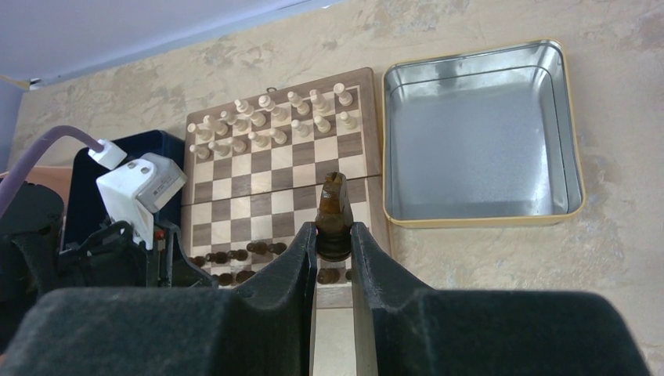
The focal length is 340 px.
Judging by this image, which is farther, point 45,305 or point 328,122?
point 328,122

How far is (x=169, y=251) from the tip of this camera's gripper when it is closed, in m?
0.219

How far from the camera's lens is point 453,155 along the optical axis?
393 mm

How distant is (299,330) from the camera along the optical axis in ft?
0.221

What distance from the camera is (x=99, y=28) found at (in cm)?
58.1

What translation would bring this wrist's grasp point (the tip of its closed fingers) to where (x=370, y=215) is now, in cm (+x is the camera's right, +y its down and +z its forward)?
(3.8, 1.0, 23.5)

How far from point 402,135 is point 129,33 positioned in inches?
20.63

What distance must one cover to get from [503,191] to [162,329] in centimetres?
38.8

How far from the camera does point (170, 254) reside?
1.006ft

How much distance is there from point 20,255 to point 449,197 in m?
0.366

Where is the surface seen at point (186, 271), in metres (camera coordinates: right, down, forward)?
(-0.152, 0.078, 0.339)

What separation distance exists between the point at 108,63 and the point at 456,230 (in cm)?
69.6

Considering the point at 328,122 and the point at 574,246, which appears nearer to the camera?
the point at 574,246

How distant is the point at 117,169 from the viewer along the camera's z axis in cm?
28.4

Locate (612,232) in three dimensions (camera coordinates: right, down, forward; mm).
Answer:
(269, 38, 329)

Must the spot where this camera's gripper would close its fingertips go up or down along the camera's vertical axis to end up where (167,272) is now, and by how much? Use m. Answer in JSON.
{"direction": "down", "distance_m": 0.056}

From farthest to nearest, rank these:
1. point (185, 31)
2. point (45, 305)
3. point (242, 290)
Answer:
point (185, 31)
point (242, 290)
point (45, 305)

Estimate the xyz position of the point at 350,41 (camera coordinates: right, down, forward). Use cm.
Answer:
(1.7, -21.2, 47.5)

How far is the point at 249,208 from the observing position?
1.442 ft

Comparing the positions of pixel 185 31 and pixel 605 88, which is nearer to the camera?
pixel 605 88

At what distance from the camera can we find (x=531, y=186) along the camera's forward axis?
359mm

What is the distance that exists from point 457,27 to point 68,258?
469 millimetres

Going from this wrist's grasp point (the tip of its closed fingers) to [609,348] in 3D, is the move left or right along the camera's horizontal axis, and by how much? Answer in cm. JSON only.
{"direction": "right", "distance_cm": 2.6}

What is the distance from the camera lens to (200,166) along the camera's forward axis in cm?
48.2

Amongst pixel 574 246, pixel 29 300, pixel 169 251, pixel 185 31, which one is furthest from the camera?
pixel 185 31

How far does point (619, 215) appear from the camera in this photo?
33.0 cm

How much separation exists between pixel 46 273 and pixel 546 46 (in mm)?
466
